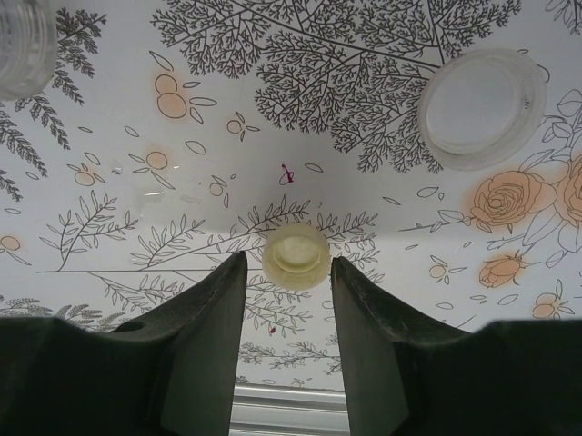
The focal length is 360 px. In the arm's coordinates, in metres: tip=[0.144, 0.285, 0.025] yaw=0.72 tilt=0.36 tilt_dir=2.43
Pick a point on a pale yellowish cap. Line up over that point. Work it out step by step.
Pale yellowish cap: at (296, 256)
Where the gripper would land: (290, 245)
Error right in the image ≈ 0.003 m
Error up in the image ≈ -0.006 m
Image right, in the arm's axes = (cos(yaw), sin(yaw)) = (cos(0.72), sin(0.72)) = (0.752, 0.659)
Image up, in the arm's axes = (-sin(yaw), cos(yaw)) = (-0.659, 0.752)
Move = error right × image right + error up × image up = 0.003 × (0.752, 0.659) + (-0.006) × (-0.659, 0.752) = (0.006, -0.003) m
Goal = tip + move = (0.144, 0.285) + (0.006, -0.003) = (0.150, 0.282) m
Length of the move = √(0.006² + (-0.003)²) = 0.007 m
Already lined up (within 0.02 m)? 0.007 < 0.02, so yes
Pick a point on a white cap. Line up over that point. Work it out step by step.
White cap: at (482, 107)
Where the gripper would land: (290, 245)
Error right in the image ≈ 0.070 m
Error up in the image ≈ 0.061 m
Image right, in the arm's axes = (cos(yaw), sin(yaw)) = (cos(0.72), sin(0.72)) = (0.752, 0.659)
Image up, in the arm's axes = (-sin(yaw), cos(yaw)) = (-0.659, 0.752)
Move = error right × image right + error up × image up = 0.070 × (0.752, 0.659) + 0.061 × (-0.659, 0.752) = (0.012, 0.092) m
Goal = tip + move = (0.144, 0.285) + (0.012, 0.092) = (0.156, 0.377) m
Length of the move = √(0.012² + 0.092²) = 0.093 m
Already lined up (within 0.02 m)? 0.093 ≥ 0.02, so no
